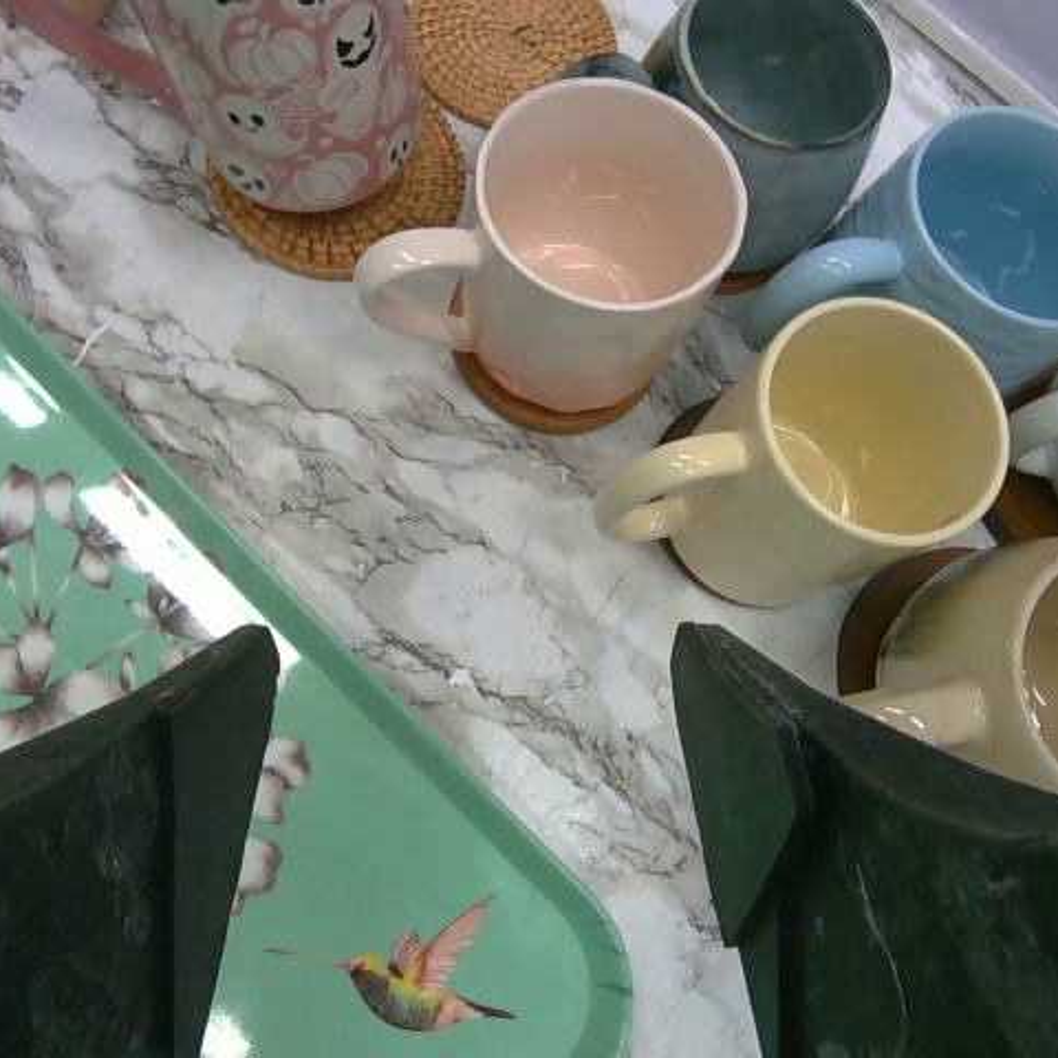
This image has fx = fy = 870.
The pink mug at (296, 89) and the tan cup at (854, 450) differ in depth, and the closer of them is the pink mug.
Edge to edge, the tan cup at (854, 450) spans 7 centimetres.
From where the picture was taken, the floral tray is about 31 centimetres away.
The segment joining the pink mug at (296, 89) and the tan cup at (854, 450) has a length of 23 centimetres.
